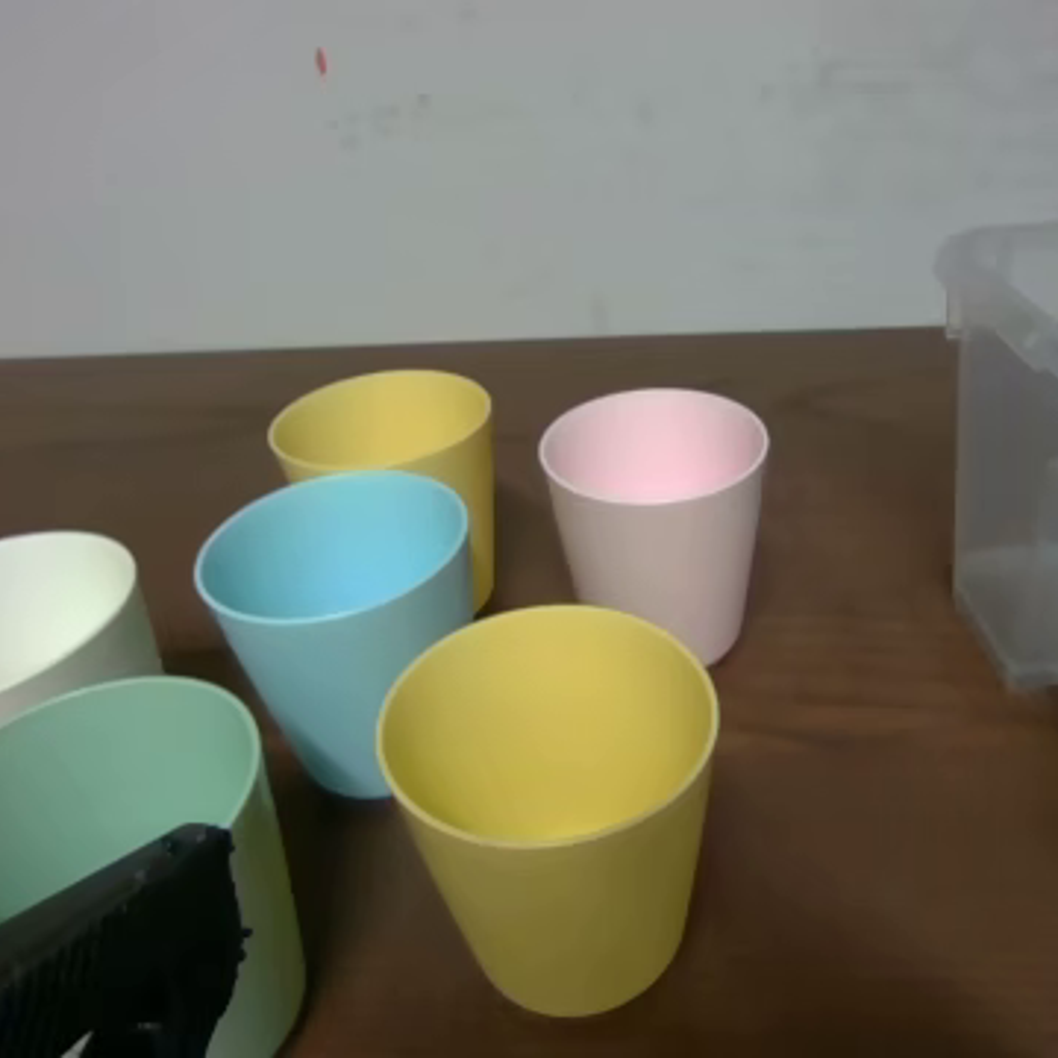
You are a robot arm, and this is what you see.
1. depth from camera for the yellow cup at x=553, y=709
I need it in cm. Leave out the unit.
25.2
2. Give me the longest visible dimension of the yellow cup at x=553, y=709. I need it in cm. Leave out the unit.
9.8
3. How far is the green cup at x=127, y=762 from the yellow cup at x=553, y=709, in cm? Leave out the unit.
10.5
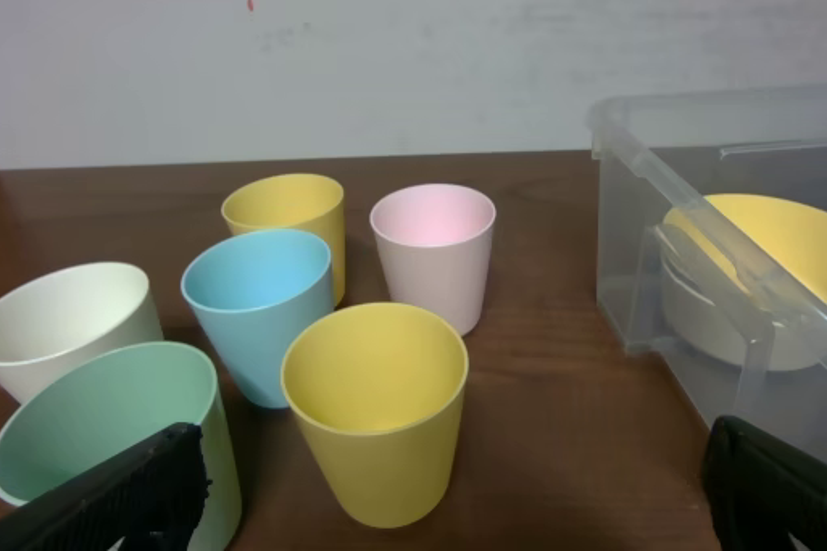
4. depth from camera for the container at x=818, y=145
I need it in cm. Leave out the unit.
34.6
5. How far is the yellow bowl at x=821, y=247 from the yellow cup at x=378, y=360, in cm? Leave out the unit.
26.6
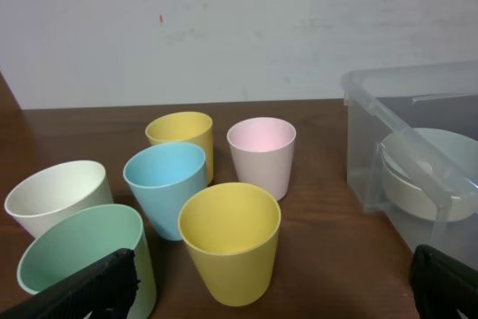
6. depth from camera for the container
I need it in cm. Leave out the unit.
34.6
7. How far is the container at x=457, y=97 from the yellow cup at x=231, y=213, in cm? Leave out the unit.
30.4
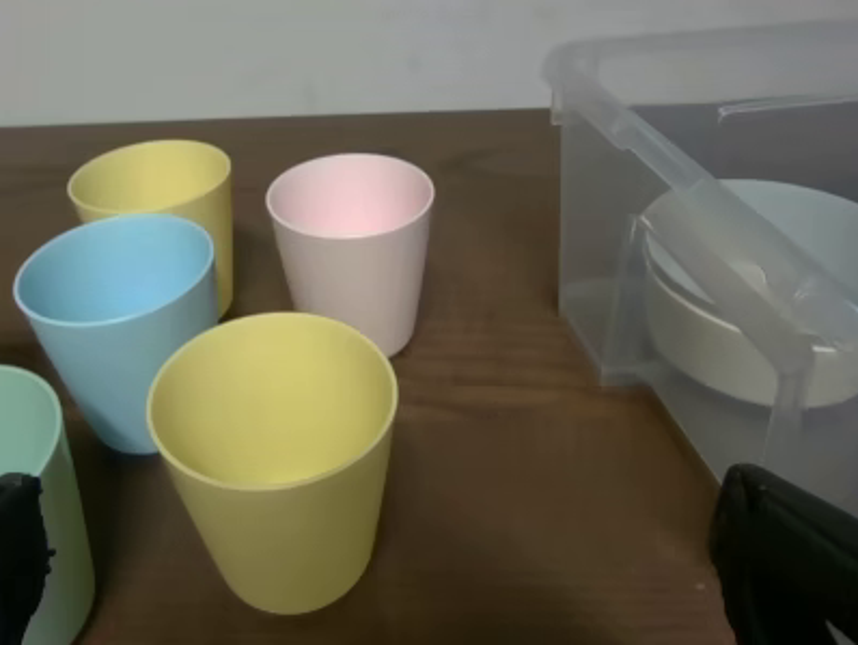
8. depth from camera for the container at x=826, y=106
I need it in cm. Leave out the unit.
34.6
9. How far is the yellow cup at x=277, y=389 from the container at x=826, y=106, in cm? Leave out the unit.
30.4
